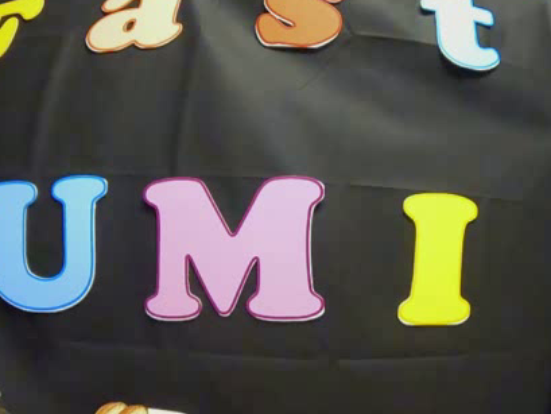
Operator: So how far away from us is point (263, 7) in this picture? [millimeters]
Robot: 949
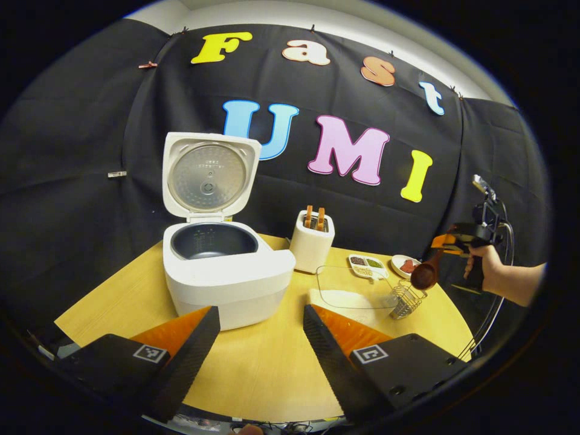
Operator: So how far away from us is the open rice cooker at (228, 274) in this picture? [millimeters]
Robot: 254
